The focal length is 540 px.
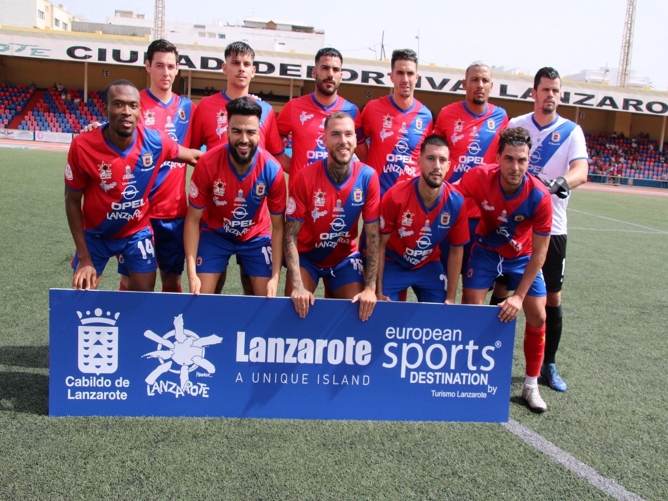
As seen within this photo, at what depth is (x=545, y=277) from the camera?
4.21 metres

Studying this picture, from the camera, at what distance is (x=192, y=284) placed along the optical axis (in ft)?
11.4

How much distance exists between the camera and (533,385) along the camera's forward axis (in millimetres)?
3877

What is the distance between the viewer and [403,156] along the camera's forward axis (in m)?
4.51

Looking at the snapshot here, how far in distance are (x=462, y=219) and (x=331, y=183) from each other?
97cm

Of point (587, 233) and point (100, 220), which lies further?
point (587, 233)

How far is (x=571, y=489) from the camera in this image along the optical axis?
2838 millimetres

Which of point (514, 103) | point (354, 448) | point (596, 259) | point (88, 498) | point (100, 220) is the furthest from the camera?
point (514, 103)

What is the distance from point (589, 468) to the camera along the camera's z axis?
305 centimetres

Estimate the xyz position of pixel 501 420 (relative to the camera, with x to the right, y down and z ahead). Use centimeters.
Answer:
(109, 111, 355)

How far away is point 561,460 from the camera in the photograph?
3.11 meters

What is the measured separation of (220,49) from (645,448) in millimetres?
32130

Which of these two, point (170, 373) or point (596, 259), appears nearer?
point (170, 373)

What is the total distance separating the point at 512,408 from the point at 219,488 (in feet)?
6.94

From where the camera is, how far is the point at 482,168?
399 centimetres

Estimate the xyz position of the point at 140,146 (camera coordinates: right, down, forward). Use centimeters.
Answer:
(-131, -71, 370)

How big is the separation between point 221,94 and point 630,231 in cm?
1124

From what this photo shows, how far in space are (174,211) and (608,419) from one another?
348 cm

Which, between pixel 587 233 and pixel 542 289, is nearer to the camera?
pixel 542 289

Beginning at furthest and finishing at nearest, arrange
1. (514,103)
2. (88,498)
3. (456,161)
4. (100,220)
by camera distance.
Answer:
1. (514,103)
2. (456,161)
3. (100,220)
4. (88,498)

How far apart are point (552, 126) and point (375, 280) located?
1.95 metres

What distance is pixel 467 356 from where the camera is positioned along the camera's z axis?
3.54 m

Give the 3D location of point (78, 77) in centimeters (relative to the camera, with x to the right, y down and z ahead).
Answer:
(-1722, -1165, 3669)
